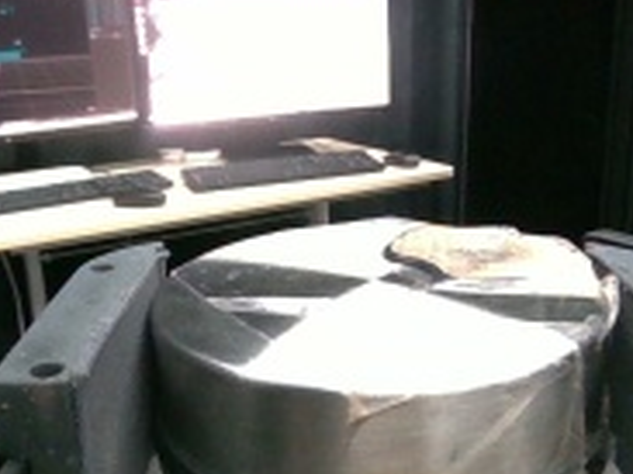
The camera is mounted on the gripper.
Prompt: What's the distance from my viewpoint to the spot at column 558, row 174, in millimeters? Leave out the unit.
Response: 1568

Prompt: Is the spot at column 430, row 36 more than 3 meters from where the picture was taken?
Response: No.

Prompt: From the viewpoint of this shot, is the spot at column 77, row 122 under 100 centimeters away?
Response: No.

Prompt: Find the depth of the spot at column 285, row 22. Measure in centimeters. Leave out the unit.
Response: 204.3

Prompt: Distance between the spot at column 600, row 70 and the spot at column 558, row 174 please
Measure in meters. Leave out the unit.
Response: 0.230

